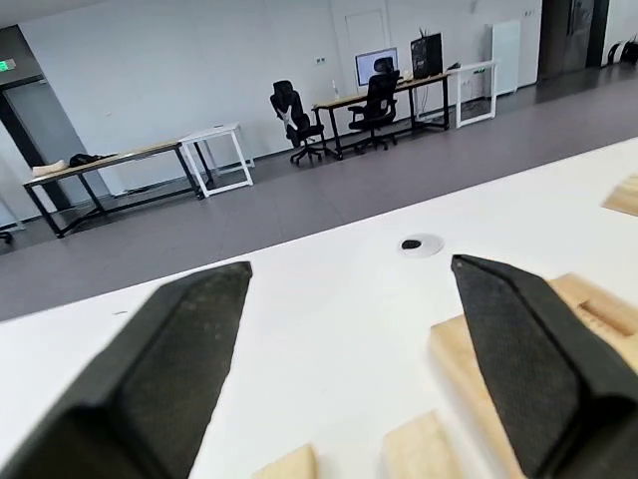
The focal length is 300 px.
Along the depth axis, the point at x=292, y=383 lies beyond the point at x=149, y=301 by 19.7cm.
When the point at x=119, y=294 and the point at x=344, y=398 are compared by distance to the camera, the closer is the point at x=344, y=398.
The point at x=583, y=288 has a depth from the camera of 26.5cm.
Judging by eye, the point at x=446, y=223 is 47.3cm from the camera.
